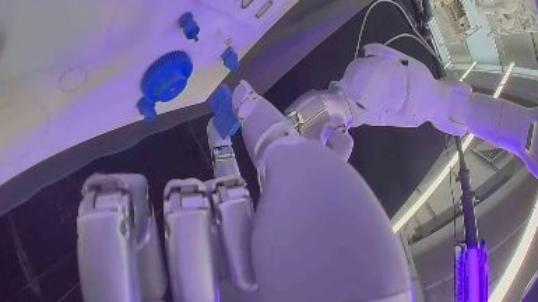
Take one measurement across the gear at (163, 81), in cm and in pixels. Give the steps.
Real span ~ 5.9 cm
Endpoints: (145, 99), (188, 57)
Span in the image = sqrt((188 - 145)**2 + (99 - 57)**2) = 60 px
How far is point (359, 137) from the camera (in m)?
1.04
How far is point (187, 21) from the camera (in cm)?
13.6
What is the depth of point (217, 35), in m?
0.20
